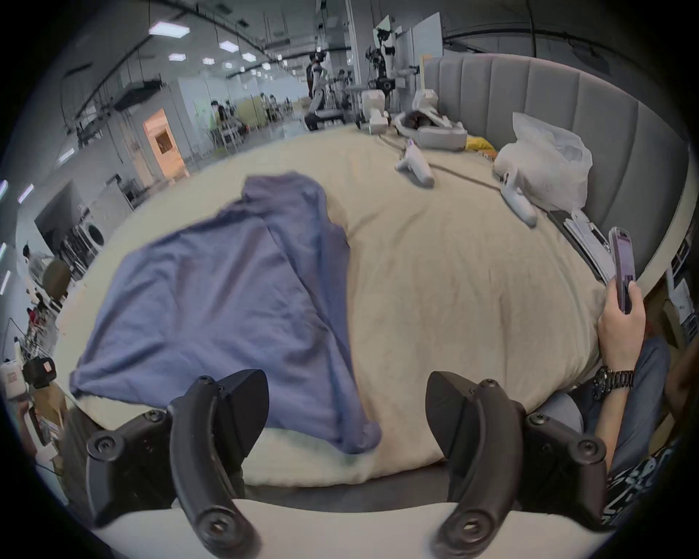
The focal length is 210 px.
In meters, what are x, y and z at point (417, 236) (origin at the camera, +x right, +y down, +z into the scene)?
(0.088, -0.057, 0.258)

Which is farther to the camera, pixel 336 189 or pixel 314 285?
pixel 336 189

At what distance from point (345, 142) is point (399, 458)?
77.9cm

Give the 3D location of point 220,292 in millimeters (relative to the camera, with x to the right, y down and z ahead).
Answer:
(-171, 17, 238)

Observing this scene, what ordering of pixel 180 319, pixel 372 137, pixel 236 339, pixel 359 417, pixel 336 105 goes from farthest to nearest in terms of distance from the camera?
pixel 336 105 > pixel 372 137 > pixel 180 319 > pixel 236 339 > pixel 359 417

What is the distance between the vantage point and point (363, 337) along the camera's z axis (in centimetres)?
18.3

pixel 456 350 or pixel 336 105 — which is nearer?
pixel 456 350

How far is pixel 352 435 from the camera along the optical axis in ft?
0.409

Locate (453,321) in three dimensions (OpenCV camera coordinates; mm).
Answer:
(99, 40, 180)

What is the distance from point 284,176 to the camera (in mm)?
399

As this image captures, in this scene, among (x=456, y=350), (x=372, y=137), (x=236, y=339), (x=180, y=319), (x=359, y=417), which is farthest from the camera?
(x=372, y=137)

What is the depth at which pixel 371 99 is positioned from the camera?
1.955 feet

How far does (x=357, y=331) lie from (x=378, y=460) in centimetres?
11.5

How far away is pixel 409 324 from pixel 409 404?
0.239ft

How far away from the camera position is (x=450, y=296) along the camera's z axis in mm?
198

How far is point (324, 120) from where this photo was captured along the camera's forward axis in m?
2.917

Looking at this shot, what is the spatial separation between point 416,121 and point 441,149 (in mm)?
230

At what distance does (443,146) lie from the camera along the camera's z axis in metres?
0.458

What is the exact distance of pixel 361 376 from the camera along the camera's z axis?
16.2 centimetres

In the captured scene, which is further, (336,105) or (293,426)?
(336,105)

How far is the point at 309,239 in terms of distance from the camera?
26.6 cm

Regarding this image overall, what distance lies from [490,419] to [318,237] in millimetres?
254

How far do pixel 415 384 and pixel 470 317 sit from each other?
86mm
